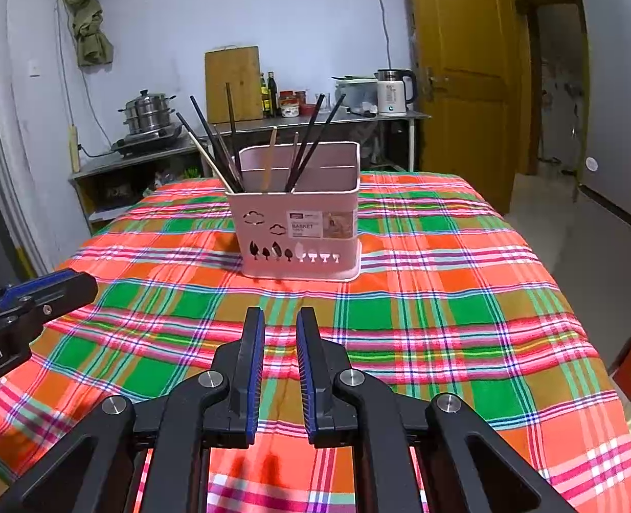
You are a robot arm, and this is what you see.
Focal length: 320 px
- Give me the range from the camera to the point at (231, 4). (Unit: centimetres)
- Its depth is about 132.6 cm.
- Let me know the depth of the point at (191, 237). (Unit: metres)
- About 0.463 m from the camera.
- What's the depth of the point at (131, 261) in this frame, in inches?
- The point at (131, 261) sits about 16.3 in away.
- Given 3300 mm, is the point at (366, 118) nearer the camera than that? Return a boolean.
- True
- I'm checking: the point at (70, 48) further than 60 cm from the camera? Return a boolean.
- True
